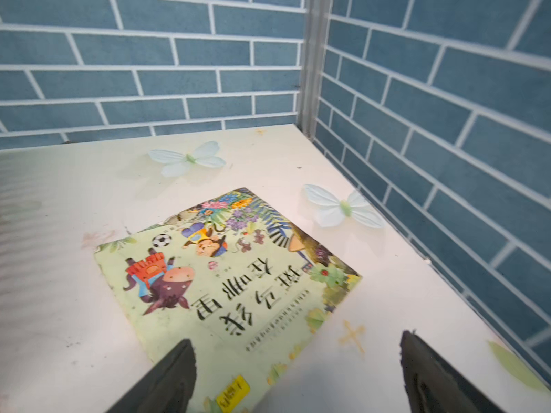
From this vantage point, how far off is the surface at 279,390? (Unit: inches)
6.0 inches

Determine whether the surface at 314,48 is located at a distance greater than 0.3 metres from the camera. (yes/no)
yes

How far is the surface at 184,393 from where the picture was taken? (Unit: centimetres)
8.5 centimetres

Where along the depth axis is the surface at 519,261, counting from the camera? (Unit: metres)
0.211 metres

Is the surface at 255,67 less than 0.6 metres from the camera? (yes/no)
yes

